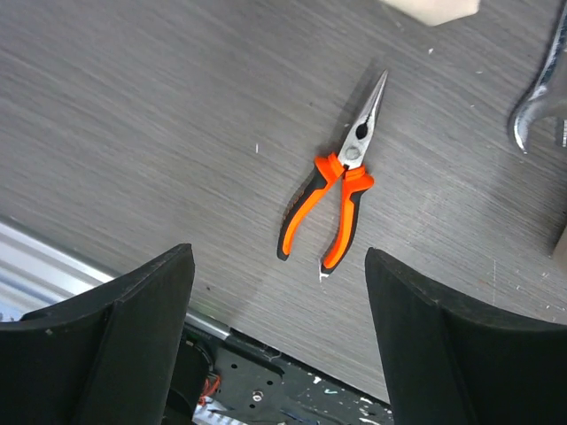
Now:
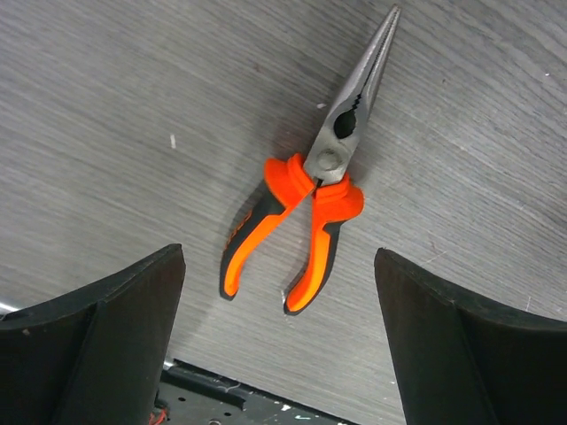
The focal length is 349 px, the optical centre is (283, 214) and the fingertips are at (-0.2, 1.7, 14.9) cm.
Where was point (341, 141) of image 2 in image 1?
[359, 141]
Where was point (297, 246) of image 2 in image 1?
[330, 221]
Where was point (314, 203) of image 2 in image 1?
[344, 182]
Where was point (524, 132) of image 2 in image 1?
[467, 139]
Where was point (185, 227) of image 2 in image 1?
[256, 208]
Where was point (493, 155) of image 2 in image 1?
[450, 154]
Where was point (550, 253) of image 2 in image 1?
[501, 223]
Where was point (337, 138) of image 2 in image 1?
[357, 139]
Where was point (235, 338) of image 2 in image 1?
[281, 305]
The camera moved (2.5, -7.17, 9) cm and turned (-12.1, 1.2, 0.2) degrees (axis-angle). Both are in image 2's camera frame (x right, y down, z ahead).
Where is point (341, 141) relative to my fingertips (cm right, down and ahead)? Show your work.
In image 1: (359, 141)
Lens distortion: small
Corrected for the turn = (359, 141) rotated by (12.1, -1.2, -0.2) degrees = (356, 59)
Shift in y = 59 - 141 = -82 px
Pixels from centre = 59 - 214 = -155 px
Depth = (focal length * move down - pixels from centre * move ahead) / shift = (349 * (-7.17) - (-155) * 9) / (-82) = (-2502.33 - (-1395)) / (-82) = -1107.33 / (-82) = 13.5 cm
Right of the camera = (x - centre x) * depth / focal length = (341 - 283) * 13.5 / 349 = 2.2 cm
Down from the camera = (y - centre y) * depth / focal length = (141 - 214) * 13.5 / 349 = -2.8 cm
From the fingertips = (right, down, depth) - fingertips = (2.2, -2.8, 13.5) - (-0.2, 1.7, 14.9) = (2.4, -4.5, -1.4) cm
Between the fingers? no
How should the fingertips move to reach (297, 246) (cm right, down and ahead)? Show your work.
In image 1: (330, 221)
Lens distortion: small
Corrected for the turn = (330, 221) rotated by (12.1, -1.2, -0.2) degrees = (323, 146)
Shift in y = 146 - 246 = -100 px
Pixels from centre = 146 - 214 = -68 px
Depth = (focal length * move down - pixels from centre * move ahead) / shift = (349 * (-7.17) - (-68) * 9) / (-100) = (-2502.33 - (-612)) / (-100) = -1890.33 / (-100) = 18.9 cm
Right of the camera = (x - centre x) * depth / focal length = (297 - 283) * 18.9 / 349 = 0.8 cm
Down from the camera = (y - centre y) * depth / focal length = (246 - 214) * 18.9 / 349 = 1.7 cm
From the fingertips = (right, down, depth) - fingertips = (0.8, 1.7, 18.9) - (-0.2, 1.7, 14.9) = (1.0, 0.0, 4.0) cm
Between the fingers? no
